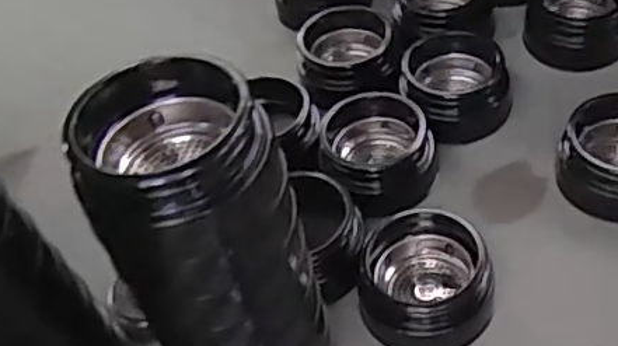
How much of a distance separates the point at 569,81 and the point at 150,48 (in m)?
0.293

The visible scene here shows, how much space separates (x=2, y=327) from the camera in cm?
25.3

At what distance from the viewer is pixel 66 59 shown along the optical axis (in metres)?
0.584

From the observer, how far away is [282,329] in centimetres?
29.7

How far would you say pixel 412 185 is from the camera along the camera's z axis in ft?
1.364

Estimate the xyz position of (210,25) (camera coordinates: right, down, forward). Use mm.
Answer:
(-68, -103, 569)

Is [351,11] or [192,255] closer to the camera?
[192,255]

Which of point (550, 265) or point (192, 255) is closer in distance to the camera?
point (192, 255)

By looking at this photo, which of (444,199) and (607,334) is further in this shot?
(444,199)

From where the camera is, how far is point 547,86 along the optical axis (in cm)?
46.6

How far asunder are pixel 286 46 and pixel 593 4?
201mm

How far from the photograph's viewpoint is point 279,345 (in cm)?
29.8

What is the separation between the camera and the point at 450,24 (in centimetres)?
47.7

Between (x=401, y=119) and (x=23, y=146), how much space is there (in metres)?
0.228

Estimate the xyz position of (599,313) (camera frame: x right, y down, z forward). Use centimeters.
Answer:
(13.5, 6.5, 35.5)

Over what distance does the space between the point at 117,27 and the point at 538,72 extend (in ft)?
0.986

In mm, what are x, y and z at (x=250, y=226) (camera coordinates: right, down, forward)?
(-19, 17, 257)

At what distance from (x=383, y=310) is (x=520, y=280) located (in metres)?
0.076

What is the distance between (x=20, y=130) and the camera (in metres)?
0.495

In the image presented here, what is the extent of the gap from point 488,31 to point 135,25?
0.833 feet

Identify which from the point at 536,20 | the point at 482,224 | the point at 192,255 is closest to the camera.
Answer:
the point at 192,255

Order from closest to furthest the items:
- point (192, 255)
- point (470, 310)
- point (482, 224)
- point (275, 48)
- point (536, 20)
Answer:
point (192, 255) < point (470, 310) < point (482, 224) < point (536, 20) < point (275, 48)

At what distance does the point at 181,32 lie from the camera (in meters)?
0.573
